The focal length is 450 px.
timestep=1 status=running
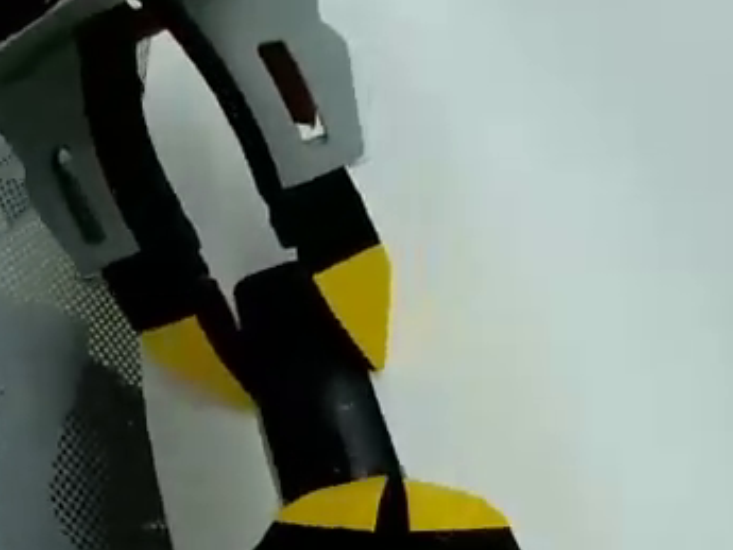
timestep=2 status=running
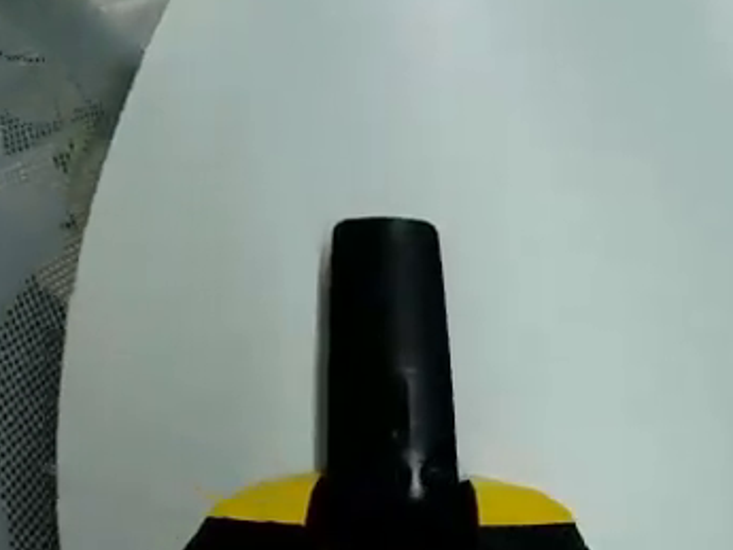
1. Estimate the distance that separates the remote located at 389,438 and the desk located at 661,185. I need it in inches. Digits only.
6.6
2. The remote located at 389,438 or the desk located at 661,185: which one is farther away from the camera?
desk
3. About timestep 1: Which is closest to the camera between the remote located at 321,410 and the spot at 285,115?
spot at 285,115
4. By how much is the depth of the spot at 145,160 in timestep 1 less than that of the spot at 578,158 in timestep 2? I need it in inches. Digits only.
2.8
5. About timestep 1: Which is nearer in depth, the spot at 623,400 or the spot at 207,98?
spot at 623,400
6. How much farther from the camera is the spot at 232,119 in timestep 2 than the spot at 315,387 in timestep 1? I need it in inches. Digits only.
2.5
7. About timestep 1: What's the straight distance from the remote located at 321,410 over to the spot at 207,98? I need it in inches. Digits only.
7.3
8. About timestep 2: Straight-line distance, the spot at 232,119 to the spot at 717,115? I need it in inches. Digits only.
10.9
